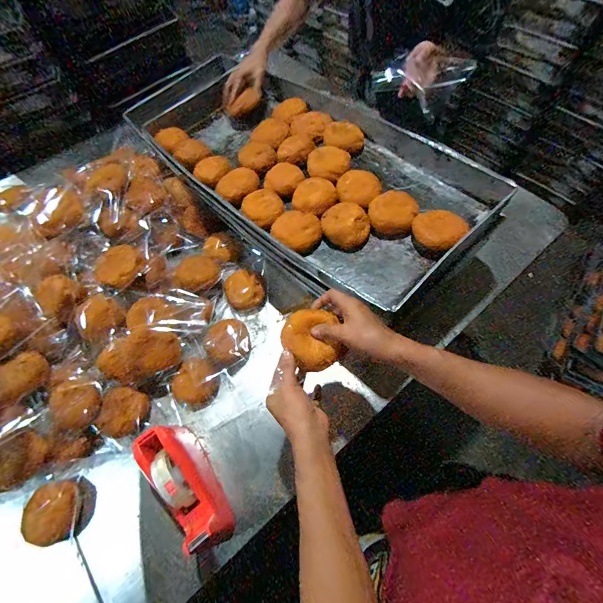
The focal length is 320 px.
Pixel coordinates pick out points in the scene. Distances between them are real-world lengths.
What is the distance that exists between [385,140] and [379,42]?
0.353 meters

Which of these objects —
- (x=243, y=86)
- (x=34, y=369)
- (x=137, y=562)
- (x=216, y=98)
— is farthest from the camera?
(x=216, y=98)

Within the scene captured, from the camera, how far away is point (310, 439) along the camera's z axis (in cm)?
39.4

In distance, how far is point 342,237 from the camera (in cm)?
61.0

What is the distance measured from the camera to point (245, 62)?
30.83 inches

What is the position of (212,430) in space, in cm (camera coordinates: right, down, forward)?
(-17.3, 24.9, 61.6)

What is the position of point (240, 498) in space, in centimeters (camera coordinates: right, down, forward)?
(-10.7, 34.9, 56.6)

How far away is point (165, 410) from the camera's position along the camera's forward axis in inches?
25.20

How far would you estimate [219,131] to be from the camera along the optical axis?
0.878 meters

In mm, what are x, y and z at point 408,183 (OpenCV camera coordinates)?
(232, -256, 691)

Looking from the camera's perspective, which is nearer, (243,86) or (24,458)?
(24,458)

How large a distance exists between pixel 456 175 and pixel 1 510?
103.3 cm

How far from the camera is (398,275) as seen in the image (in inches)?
22.98

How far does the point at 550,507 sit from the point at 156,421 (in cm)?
62.7

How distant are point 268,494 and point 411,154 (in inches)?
29.40

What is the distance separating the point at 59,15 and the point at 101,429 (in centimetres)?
124.9

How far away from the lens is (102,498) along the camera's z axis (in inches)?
23.07

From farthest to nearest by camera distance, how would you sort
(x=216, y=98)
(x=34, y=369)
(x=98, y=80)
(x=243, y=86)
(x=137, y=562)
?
(x=98, y=80) > (x=216, y=98) > (x=243, y=86) > (x=34, y=369) > (x=137, y=562)

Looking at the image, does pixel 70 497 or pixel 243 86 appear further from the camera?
pixel 243 86

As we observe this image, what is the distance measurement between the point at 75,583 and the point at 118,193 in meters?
0.773

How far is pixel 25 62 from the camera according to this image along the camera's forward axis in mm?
991

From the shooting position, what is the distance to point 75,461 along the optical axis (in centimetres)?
59.6

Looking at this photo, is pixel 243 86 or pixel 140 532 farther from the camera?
pixel 243 86
